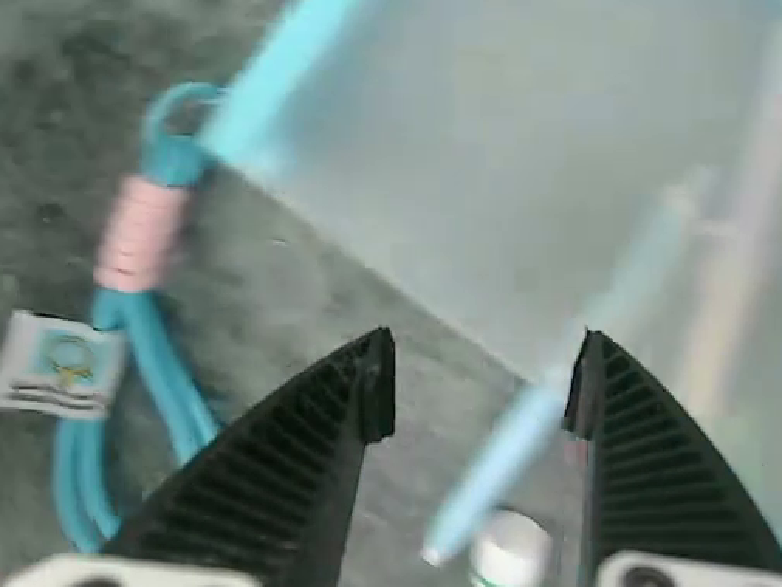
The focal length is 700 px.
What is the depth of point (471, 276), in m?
0.199
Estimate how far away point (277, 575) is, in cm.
7.9
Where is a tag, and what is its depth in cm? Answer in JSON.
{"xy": [51, 364], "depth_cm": 20.5}
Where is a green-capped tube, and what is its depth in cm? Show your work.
Location: (510, 553)
Endpoints: (471, 556), (546, 571)
Size in pixels = √((546 - 471)² + (571 - 556)²) = 76 px
Real size ≈ 2.5 cm
Depth = focal length × real size / size in pixels = 700 × 2.5 / 76 = 23.0 cm
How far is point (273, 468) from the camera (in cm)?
9.5
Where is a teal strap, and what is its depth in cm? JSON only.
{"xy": [81, 477], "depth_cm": 21.3}
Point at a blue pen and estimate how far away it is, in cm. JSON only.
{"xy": [510, 466], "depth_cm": 21.5}
